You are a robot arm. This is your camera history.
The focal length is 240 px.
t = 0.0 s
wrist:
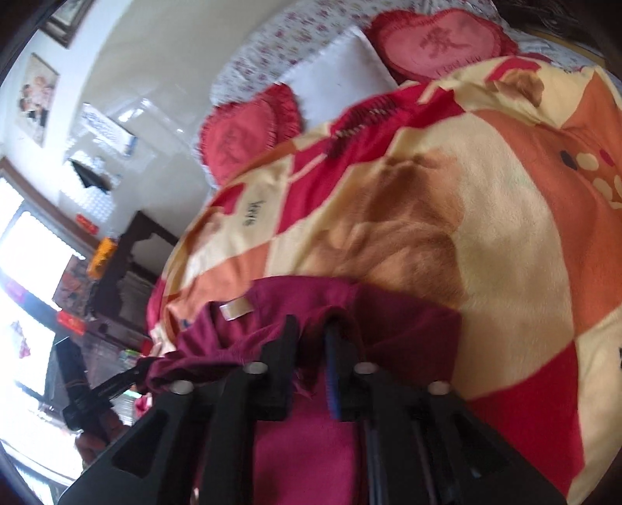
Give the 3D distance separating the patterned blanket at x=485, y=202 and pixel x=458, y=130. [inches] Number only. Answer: 3.5
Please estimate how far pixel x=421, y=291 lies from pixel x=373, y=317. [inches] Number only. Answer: 1.4
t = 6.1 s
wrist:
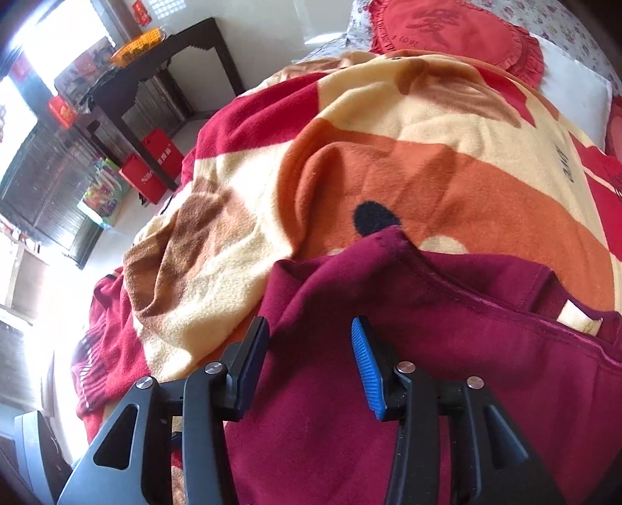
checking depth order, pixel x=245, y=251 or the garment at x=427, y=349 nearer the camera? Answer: garment at x=427, y=349
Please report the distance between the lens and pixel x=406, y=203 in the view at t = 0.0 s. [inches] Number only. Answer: 6.8
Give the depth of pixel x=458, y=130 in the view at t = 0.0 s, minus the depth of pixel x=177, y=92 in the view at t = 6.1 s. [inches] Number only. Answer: -50.7
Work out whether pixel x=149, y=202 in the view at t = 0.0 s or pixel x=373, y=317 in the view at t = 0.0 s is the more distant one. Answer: pixel x=149, y=202 in the view at t = 0.0 s
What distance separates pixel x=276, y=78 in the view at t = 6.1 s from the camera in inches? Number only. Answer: 10.7
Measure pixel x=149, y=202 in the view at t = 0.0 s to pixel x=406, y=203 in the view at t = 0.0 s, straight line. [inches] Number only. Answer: 71.5
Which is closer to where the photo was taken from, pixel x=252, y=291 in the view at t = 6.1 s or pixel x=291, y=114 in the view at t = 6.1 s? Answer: pixel x=252, y=291 in the view at t = 6.1 s
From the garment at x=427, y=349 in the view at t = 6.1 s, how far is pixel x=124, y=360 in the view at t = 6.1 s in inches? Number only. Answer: 9.4
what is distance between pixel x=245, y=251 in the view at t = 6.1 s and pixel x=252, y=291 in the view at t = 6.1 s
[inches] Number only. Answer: 1.3
